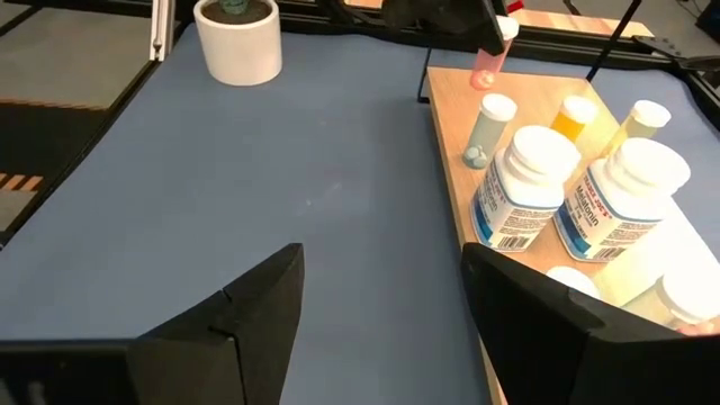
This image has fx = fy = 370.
Q1. teleop here, will the white-capped medicine bottle at <613, 208> fit between the pads at 8 centimeters open? Write 1 for yes and 0 for no.
A1. 1

Q2. how far is the white cap at <498, 107> from the white-capped medicine bottle at <613, 208> in real life
Use cm. Round it.
A2. 11 centimeters

Q3. How far away does the yellow bottle at <578, 110> sit from the point where this was shot? Use cm. Round it.
A3. 28 centimeters

Q4. How long would a straight line from the yellow bottle at <578, 110> to the small bottle at <519, 196> be? Use cm. Round it.
A4. 12 centimeters

